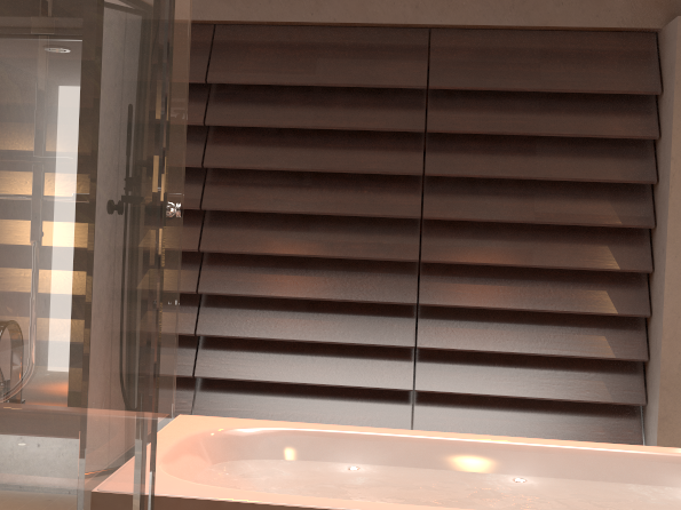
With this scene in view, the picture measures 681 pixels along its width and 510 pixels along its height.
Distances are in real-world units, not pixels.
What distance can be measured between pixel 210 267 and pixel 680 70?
2156 mm

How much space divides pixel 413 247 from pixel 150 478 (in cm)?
396

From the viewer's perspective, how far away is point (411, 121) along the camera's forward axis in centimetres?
446

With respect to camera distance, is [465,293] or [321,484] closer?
[321,484]

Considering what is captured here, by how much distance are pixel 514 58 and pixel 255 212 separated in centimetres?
133

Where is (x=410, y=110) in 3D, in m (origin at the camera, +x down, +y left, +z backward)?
(-0.64, -0.31, -4.50)

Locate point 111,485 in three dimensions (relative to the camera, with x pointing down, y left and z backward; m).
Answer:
(0.11, 0.11, -0.48)

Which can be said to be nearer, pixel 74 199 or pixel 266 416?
pixel 74 199

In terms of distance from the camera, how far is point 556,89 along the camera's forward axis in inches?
174

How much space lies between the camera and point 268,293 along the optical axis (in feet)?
14.8

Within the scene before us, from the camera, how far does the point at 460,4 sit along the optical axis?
177 inches

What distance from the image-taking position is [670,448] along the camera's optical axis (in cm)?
289

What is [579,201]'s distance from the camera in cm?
446

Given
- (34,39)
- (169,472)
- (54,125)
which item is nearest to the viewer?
(34,39)

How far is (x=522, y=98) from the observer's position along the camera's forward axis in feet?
14.8

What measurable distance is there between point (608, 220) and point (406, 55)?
1.13 m

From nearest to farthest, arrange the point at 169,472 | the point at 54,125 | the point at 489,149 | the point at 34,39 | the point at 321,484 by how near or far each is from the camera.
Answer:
1. the point at 34,39
2. the point at 54,125
3. the point at 169,472
4. the point at 321,484
5. the point at 489,149

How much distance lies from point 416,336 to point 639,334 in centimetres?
96

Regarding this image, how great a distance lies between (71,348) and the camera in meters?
0.41

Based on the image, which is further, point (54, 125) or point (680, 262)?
point (680, 262)

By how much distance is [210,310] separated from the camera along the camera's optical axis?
4576 mm

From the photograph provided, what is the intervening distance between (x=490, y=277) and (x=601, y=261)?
0.47 m

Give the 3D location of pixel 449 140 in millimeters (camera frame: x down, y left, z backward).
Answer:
(-509, -478, -4524)
